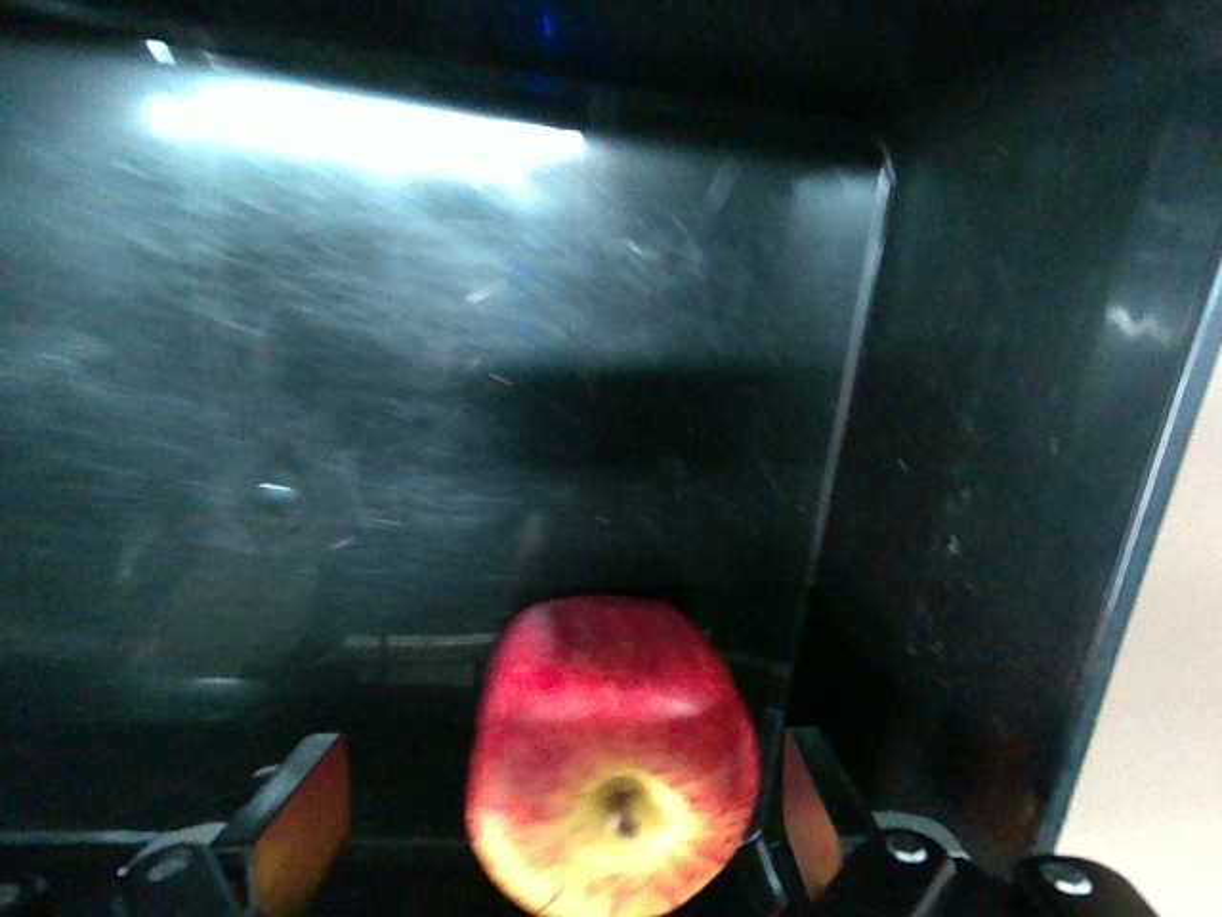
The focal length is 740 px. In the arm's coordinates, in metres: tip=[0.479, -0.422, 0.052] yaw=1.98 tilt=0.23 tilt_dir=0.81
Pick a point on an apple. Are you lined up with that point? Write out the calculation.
Apple: at (611, 755)
Spot straight below the gripper: (570, 746)
Offset right in the image ≈ 0.009 m
Offset up in the image ≈ 0.004 m
Image right, in the arm's axes = (cos(yaw), sin(yaw)) = (cos(1.98), sin(1.98)) = (-0.398, 0.917)
Image up, in the arm's axes = (-sin(yaw), cos(yaw)) = (-0.917, -0.398)
Move = offset right × image right + offset up × image up = 0.009 × (-0.398, 0.917) + 0.004 × (-0.917, -0.398) = (-0.007, 0.007) m
Goal = tip + move = (0.479, -0.422) + (-0.007, 0.007) = (0.472, -0.415) m
Length of the move = √((-0.007)² + 0.007²) = 0.010 m
Lined up (within 0.02 m)? 0.010 < 0.02, so yes
